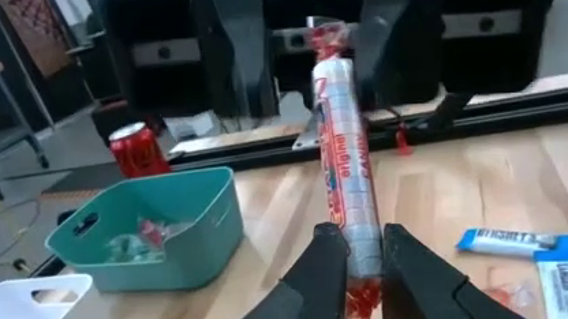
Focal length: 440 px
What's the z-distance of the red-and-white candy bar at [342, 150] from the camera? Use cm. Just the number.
11.3
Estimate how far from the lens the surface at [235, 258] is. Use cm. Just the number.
50.8
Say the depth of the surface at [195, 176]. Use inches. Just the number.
22.3
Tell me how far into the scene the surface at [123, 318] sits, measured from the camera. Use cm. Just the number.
47.4
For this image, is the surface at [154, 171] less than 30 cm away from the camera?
No
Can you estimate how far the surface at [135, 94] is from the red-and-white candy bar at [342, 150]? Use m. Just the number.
0.127
